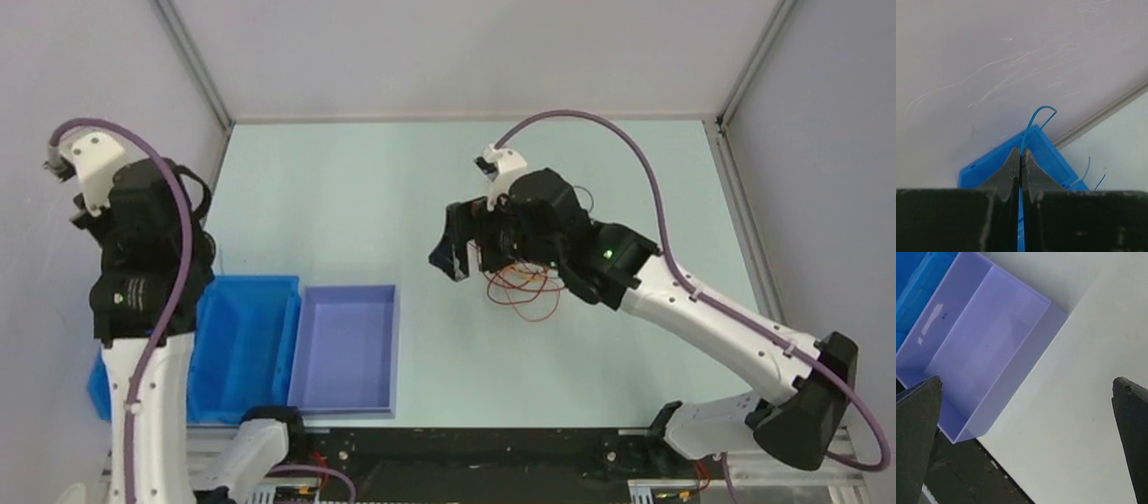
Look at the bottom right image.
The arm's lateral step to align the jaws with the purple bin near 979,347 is 76mm left.
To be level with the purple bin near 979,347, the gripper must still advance 221mm.
